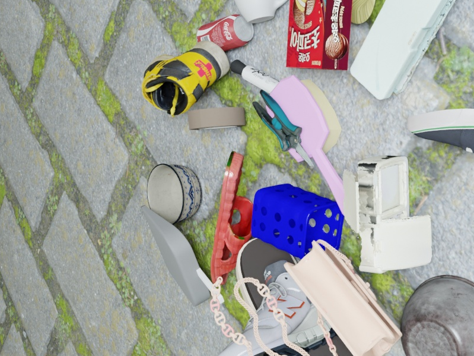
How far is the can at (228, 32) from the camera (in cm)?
91.7
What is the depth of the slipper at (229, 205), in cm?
89.5
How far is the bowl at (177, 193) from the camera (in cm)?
102.3
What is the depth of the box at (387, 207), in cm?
66.1
